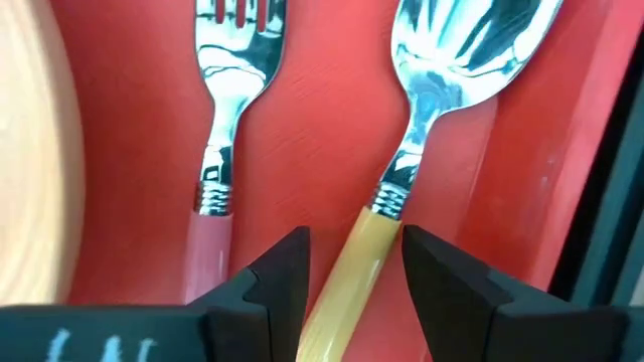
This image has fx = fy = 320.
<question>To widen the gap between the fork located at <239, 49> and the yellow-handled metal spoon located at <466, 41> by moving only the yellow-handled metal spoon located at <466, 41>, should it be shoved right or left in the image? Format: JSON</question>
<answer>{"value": "right"}</answer>
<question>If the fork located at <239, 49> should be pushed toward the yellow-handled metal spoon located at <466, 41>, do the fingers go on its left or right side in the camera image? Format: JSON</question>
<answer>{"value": "left"}</answer>
